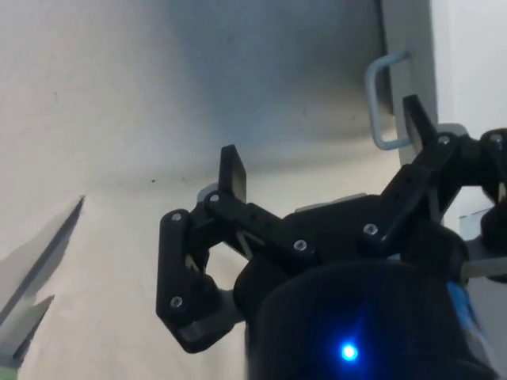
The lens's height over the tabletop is 0.452 meters.
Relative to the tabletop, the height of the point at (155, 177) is 0.000 meters.
